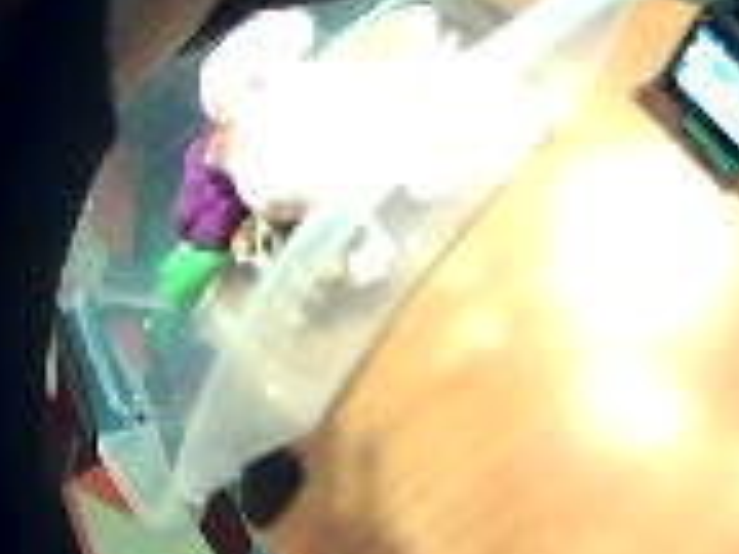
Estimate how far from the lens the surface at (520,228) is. 30.1 cm
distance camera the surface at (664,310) 25.0 cm
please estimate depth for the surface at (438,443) 29.1 cm
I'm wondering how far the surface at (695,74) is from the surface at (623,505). 38.4 cm
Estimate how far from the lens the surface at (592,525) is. 23.7 cm
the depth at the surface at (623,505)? 23.1 cm
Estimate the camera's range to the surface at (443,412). 29.4 cm
